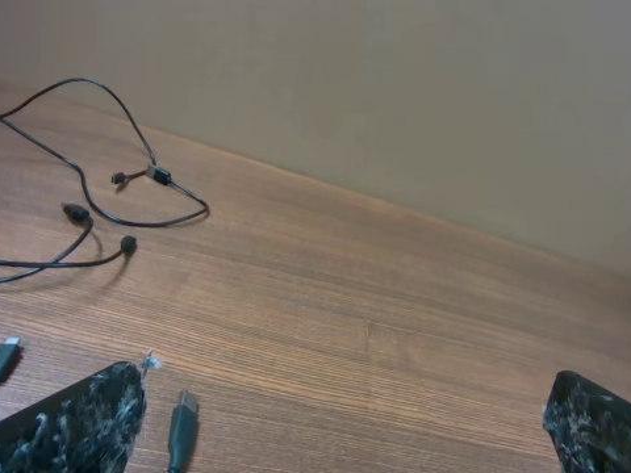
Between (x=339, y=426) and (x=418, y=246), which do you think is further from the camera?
(x=418, y=246)

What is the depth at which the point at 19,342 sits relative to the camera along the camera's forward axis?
0.909 feet

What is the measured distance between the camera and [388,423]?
302mm

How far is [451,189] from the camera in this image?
62.1 cm

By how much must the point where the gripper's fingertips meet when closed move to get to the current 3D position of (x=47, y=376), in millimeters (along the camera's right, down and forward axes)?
(-166, 50, 172)

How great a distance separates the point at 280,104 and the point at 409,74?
0.575 ft

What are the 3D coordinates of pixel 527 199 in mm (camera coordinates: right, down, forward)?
(320, -57, 617)

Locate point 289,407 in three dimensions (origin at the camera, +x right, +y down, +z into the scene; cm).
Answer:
(-1.7, 11.7, 29.2)

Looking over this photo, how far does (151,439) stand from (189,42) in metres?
0.474

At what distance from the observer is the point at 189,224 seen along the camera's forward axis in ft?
1.442

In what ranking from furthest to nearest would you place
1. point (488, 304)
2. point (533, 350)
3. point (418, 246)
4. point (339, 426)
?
point (418, 246)
point (488, 304)
point (533, 350)
point (339, 426)

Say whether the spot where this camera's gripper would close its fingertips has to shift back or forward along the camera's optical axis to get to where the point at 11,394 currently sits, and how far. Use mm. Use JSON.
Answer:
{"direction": "forward", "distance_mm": 158}

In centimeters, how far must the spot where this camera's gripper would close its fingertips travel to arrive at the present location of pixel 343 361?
25.5

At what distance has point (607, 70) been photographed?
520 millimetres

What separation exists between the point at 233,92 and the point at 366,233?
0.848ft

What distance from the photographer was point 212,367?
303 mm

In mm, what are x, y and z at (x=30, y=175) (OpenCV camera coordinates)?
(-273, -59, 433)

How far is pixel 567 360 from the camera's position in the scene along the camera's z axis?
1.393 ft

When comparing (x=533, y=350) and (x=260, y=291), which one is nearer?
(x=260, y=291)

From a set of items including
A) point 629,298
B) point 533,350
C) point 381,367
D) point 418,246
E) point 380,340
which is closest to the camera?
point 381,367

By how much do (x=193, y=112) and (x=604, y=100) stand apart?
1.819 feet

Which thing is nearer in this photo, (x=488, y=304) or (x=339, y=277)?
(x=339, y=277)

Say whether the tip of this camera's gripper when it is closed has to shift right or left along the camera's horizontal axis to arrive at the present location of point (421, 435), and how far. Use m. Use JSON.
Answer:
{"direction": "right", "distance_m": 0.069}

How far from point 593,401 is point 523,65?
0.560 m

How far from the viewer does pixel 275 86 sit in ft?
1.869

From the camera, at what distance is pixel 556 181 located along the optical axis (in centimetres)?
60.0

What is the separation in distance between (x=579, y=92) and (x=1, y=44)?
74.8 cm
